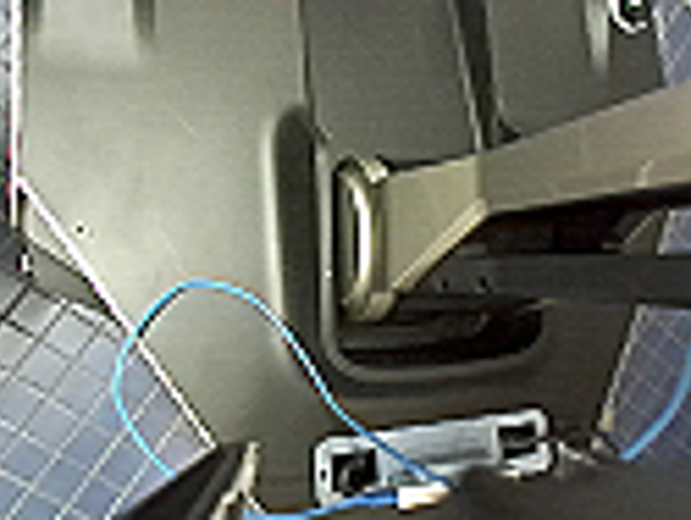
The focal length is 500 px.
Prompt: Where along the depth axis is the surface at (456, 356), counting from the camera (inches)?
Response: Close to 17.1 inches.

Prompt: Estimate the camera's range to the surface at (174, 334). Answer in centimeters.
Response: It's roughly 36.4 centimeters from the lens.

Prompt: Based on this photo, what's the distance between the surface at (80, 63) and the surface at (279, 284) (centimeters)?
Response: Looks like 22.9 centimeters.

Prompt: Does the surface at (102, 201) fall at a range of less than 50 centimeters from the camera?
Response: Yes.

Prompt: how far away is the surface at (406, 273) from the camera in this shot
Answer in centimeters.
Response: Close to 31.1 centimeters.

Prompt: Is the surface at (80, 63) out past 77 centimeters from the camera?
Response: No.

